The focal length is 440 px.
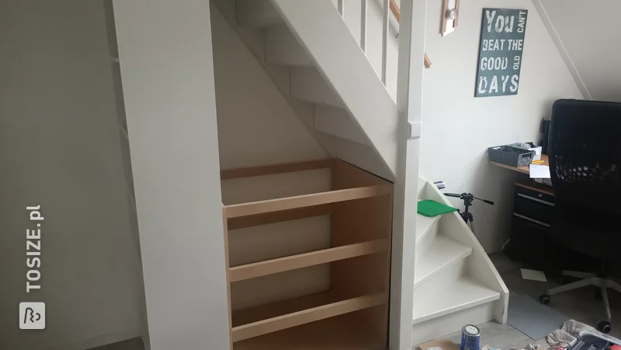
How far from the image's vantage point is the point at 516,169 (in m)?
2.87

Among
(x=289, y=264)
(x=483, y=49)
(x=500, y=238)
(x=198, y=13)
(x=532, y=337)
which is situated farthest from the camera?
(x=500, y=238)

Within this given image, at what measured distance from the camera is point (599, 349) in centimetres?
206

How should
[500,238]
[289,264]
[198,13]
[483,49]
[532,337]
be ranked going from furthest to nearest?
[500,238] → [483,49] → [532,337] → [289,264] → [198,13]

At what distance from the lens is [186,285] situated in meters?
1.61

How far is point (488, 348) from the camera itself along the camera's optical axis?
2.13 metres

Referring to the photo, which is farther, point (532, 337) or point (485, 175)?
point (485, 175)

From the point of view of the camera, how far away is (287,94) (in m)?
2.24

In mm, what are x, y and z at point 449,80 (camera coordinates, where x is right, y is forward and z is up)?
(883, 2773, 597)

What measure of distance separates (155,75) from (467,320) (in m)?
1.98

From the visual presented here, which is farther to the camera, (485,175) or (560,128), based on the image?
(485,175)

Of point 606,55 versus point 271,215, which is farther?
point 606,55

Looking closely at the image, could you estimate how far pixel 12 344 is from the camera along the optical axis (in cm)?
199

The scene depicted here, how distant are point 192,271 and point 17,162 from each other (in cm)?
93

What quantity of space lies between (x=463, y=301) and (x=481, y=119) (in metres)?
1.30

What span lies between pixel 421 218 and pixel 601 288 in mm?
1112

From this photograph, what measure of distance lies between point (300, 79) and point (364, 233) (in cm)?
82

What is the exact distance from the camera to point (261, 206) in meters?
1.69

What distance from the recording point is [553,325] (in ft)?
7.80

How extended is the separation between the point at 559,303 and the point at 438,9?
1.88m

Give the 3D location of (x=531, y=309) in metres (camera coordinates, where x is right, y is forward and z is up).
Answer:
(1.28, 2.53, -0.77)

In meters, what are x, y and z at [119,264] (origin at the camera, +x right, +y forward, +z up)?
(-0.92, 2.11, -0.43)

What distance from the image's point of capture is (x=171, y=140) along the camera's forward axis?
1474 millimetres
